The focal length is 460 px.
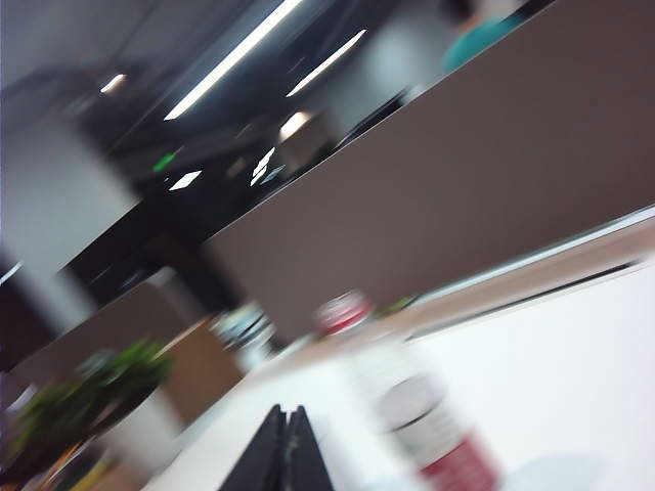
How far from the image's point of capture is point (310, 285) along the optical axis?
105.4 centimetres

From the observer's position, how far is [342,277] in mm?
1006

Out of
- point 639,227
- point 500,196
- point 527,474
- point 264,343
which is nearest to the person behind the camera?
point 527,474

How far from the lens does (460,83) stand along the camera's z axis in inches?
28.64

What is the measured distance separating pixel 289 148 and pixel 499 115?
4206 millimetres

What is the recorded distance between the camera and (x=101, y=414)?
972mm

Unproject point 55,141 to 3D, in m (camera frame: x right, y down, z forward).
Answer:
(-2.723, -1.005, 4.589)

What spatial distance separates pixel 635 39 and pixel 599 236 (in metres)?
0.292

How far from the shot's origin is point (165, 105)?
5006 mm

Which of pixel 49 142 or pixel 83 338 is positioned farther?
pixel 49 142

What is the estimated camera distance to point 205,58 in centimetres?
486.6

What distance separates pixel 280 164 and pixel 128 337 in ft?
11.975

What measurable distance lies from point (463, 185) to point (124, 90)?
4757 mm

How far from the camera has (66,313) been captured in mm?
4569

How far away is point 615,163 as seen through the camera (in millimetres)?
705

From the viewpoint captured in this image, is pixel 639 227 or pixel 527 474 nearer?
pixel 527 474

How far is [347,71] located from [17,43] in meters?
2.930

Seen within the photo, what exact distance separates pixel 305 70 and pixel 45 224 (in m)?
3.041

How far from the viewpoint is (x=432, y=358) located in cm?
70.9

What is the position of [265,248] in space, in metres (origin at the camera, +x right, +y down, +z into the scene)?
(-0.154, 0.009, 1.057)

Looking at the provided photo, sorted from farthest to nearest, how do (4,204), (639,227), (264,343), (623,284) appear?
(4,204) > (264,343) > (639,227) > (623,284)

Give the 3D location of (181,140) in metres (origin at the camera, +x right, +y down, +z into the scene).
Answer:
(-1.630, -1.112, 5.016)
